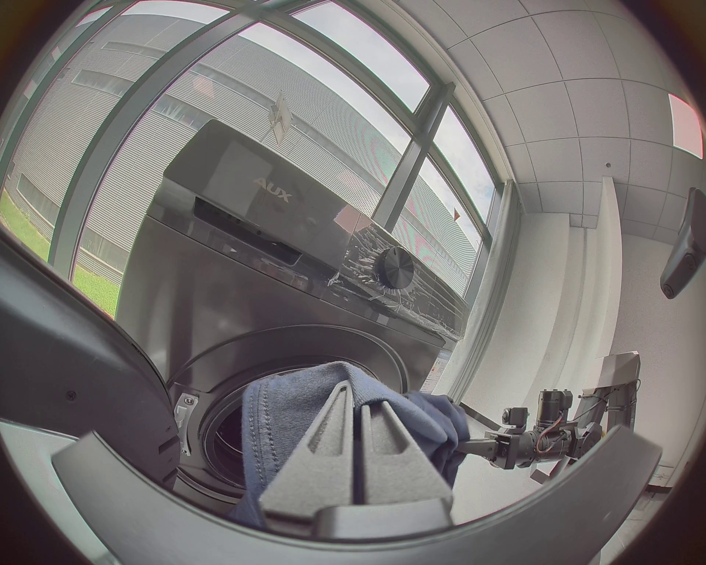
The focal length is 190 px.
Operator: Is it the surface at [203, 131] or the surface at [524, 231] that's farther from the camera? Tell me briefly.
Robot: Probably the surface at [524, 231].
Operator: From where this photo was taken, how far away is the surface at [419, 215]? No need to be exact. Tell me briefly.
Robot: 52 in, roughly.
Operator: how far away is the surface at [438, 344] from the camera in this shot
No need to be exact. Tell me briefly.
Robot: About 14 in.
